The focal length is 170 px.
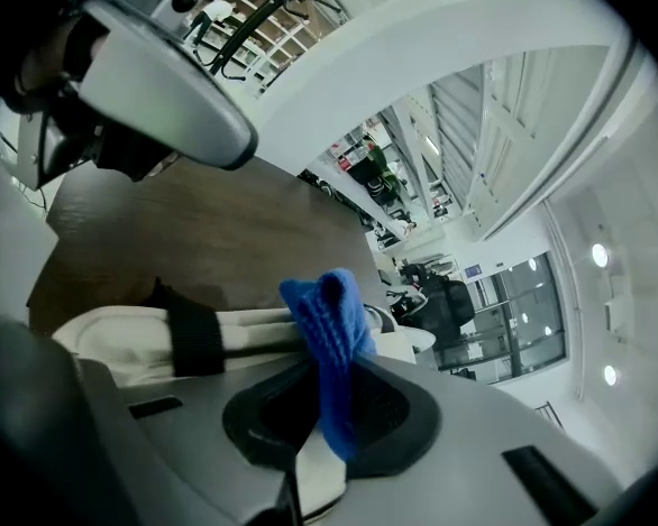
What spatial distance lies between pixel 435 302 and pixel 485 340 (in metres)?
5.127

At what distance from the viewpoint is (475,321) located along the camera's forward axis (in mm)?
3958

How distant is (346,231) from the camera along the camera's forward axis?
56.7 centimetres

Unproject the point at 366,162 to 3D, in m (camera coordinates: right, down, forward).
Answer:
(0.230, -0.635, 0.960)

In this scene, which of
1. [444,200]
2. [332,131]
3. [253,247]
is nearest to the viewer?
[253,247]

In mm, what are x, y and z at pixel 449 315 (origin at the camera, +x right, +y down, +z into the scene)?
(885, 386, 1046)

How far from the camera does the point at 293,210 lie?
0.385 metres

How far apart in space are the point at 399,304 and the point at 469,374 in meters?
3.328

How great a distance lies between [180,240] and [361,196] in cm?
112.2

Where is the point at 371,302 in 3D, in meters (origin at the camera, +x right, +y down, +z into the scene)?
(0.134, 0.126, 0.522)

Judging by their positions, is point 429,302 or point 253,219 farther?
point 429,302

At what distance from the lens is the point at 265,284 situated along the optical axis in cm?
25.9

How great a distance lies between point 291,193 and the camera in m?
0.400

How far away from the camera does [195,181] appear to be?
8.42 inches

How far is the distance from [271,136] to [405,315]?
50.30 inches

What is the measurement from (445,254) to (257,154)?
5477 mm

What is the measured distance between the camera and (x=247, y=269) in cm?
24.3

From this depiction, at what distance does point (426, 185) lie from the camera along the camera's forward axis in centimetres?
102.5

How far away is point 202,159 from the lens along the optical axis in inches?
2.35

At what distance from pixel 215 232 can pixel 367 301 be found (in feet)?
1.430

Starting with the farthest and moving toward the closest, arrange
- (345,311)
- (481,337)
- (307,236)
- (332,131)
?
(481,337) → (332,131) → (307,236) → (345,311)

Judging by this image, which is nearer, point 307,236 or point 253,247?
point 253,247

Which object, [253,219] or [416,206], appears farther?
[416,206]
